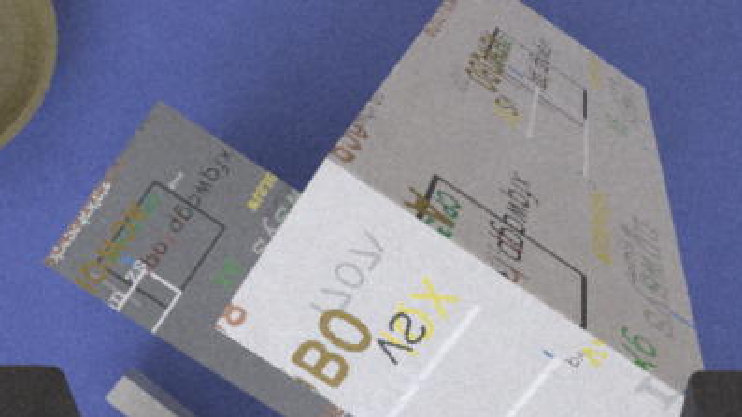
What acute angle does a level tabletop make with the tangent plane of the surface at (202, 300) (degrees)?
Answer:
0°.
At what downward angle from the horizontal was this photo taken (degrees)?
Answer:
87°.
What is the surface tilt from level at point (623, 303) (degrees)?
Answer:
63°.
